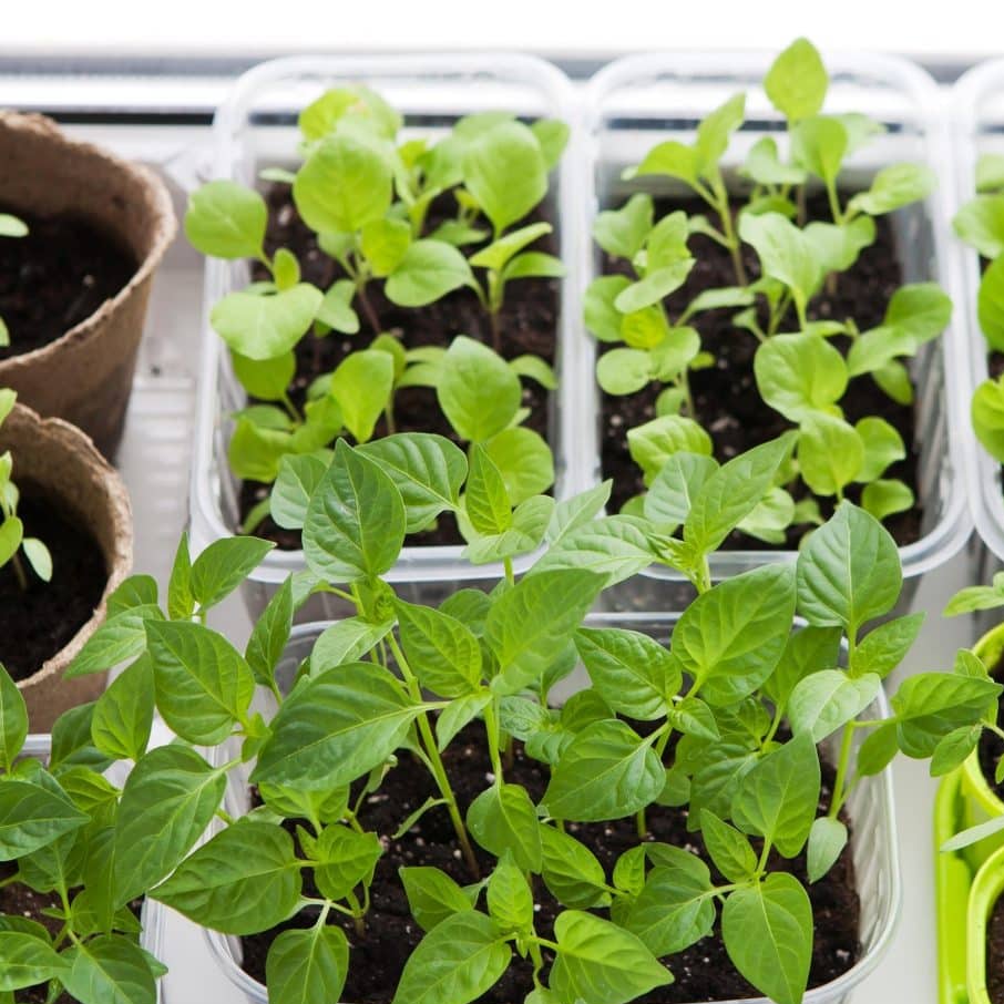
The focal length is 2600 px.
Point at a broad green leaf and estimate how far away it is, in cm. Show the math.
Location: (335, 728)
Edges: (253, 780), (400, 688)
Apparent span = √((400 − 253)² + (780 − 688)²) = 173 px
Physical span ≈ 4.0 cm
Depth = focal length × physical span / apparent span = 2600 × 4.0 / 173 = 60.1 cm
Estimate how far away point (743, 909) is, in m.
0.628
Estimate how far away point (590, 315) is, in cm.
79.9
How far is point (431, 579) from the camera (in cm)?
76.3
